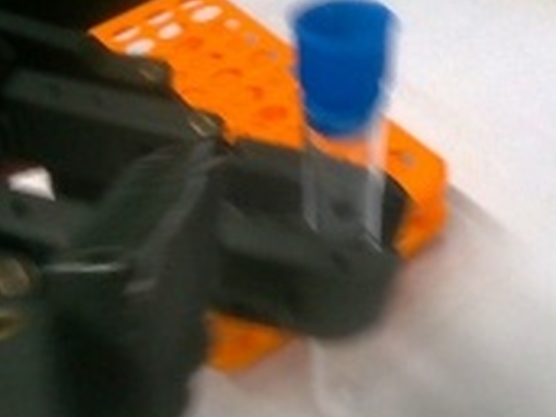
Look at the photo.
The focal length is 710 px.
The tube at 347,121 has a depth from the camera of 0.113 meters.
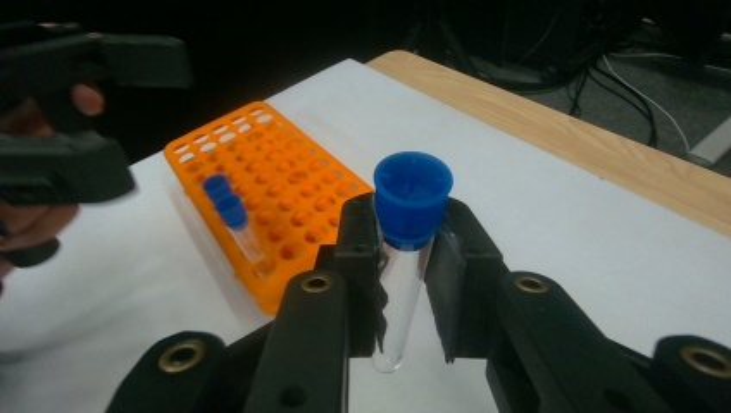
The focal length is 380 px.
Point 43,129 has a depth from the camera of 0.190 meters.
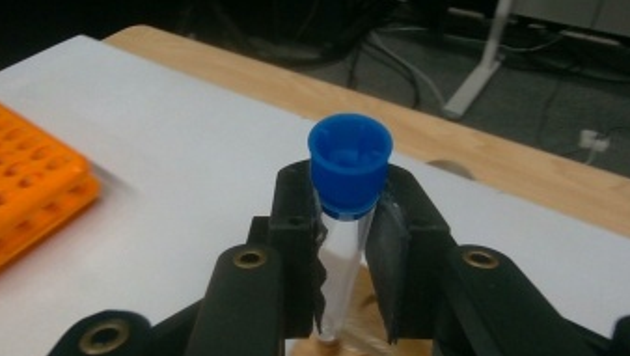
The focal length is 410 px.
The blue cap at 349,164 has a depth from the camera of 0.083 meters.
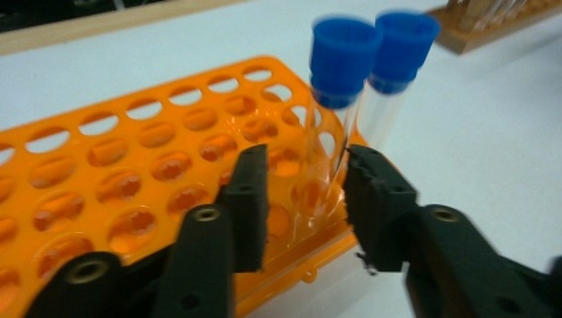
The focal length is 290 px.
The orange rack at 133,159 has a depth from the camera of 0.129 meters.
